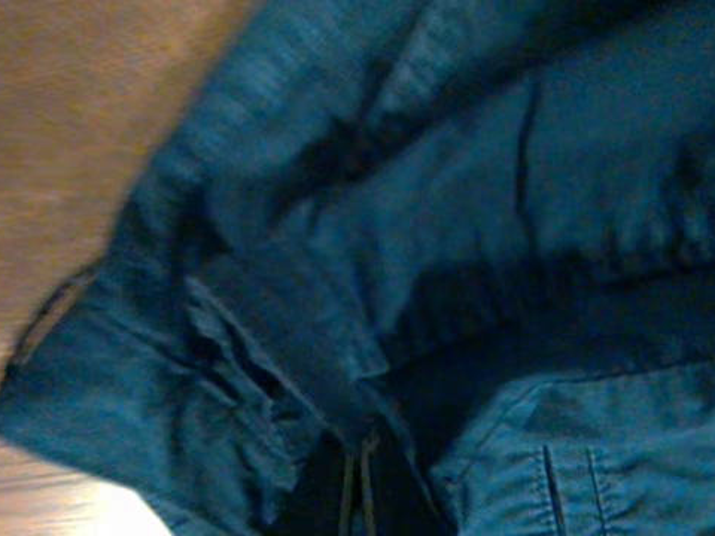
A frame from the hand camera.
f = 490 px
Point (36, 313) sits 173 mm from the camera.
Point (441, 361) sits 144 mm from the camera.
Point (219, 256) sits 152 mm from the camera.
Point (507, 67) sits 135 mm from the camera.
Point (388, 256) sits 145 mm from the camera.
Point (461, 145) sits 138 mm from the camera.
